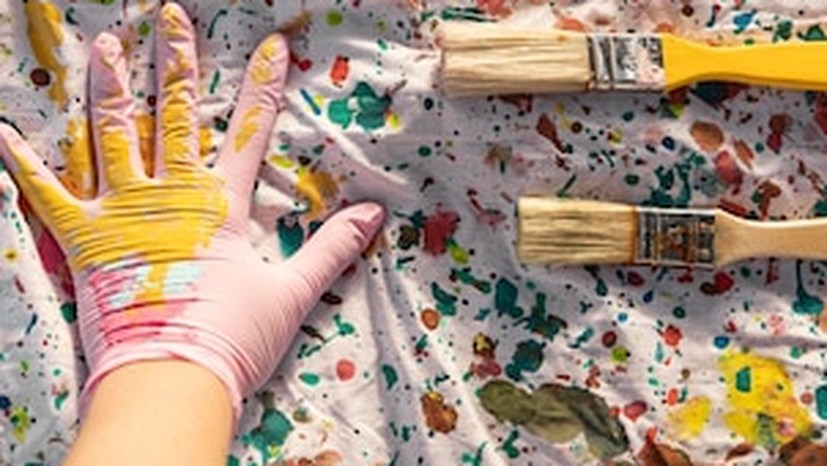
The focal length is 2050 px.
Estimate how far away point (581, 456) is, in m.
0.890
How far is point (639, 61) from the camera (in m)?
0.906
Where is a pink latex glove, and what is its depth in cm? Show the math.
Pixel: (182, 223)
Edges: (110, 37), (242, 404)
Size in pixels = √((242 − 110)² + (404 − 37)²) = 390 px
Actual size ≈ 17.3 cm
Depth = focal length × actual size / size in pixels = 2050 × 17.3 / 390 = 90.9 cm
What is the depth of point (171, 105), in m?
0.929
